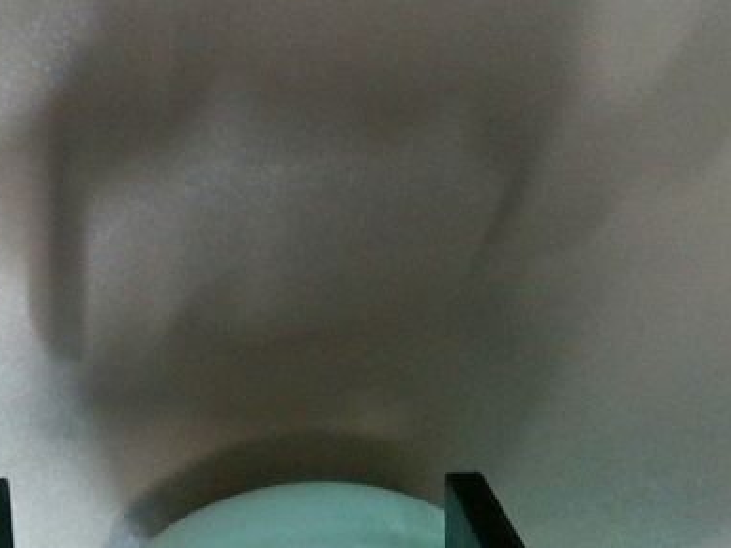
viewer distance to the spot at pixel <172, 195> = 14 cm
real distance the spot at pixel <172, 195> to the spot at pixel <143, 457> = 8 cm
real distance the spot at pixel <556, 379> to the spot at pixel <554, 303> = 3 cm
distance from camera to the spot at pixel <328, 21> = 12 cm
